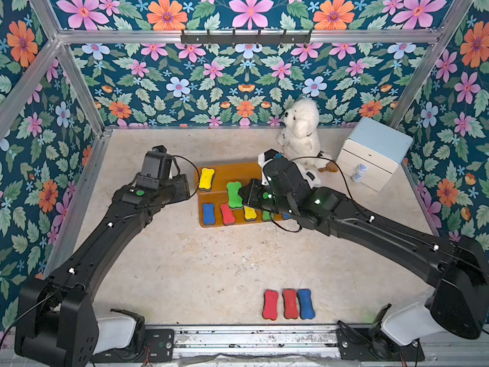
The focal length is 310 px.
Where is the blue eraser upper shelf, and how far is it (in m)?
(307, 310), 0.788 m
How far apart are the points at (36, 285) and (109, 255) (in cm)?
10.3
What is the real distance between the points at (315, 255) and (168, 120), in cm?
75.0
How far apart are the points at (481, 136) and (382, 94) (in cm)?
38.2
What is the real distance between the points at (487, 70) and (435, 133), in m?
0.25
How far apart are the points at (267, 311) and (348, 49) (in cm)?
84.2
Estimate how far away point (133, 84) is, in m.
1.11
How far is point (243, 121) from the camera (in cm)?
125.0
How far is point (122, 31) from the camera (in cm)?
95.7
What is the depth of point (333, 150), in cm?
117.7
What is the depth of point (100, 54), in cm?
101.8
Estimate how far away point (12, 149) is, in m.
0.80
